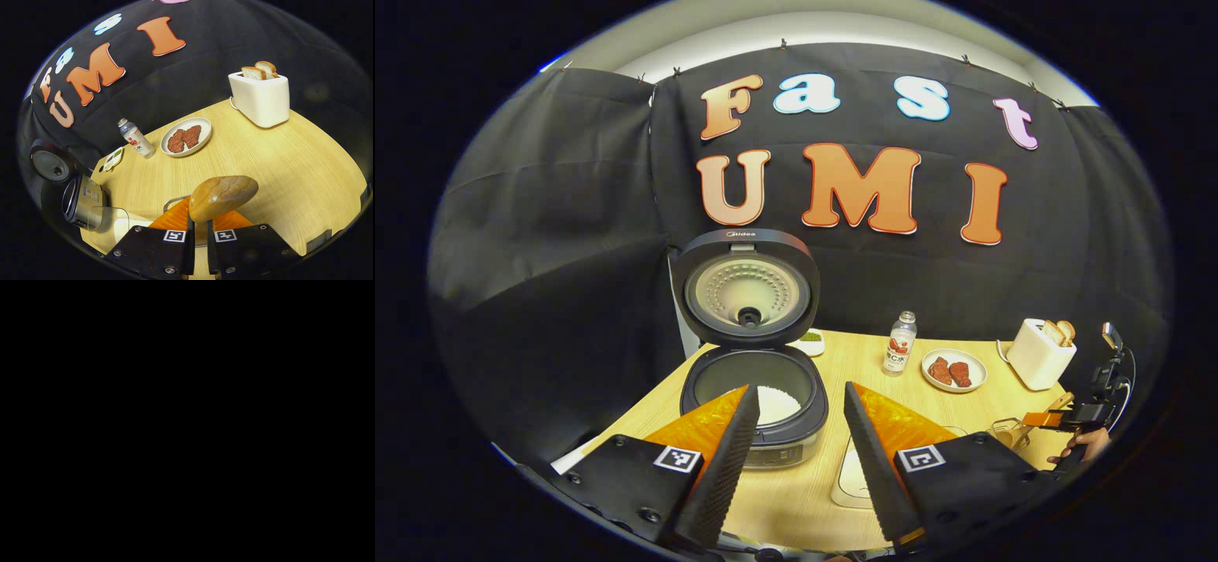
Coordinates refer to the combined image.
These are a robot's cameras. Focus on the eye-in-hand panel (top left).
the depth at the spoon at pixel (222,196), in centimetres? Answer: 7.0 centimetres.
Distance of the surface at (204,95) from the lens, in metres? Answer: Approximately 0.582 metres.
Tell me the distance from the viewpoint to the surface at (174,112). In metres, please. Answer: About 0.641 metres.
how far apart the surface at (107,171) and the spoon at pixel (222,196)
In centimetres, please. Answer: roughly 71.0 centimetres
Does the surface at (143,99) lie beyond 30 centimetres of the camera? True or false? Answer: True
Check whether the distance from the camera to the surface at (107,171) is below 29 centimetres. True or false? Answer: False
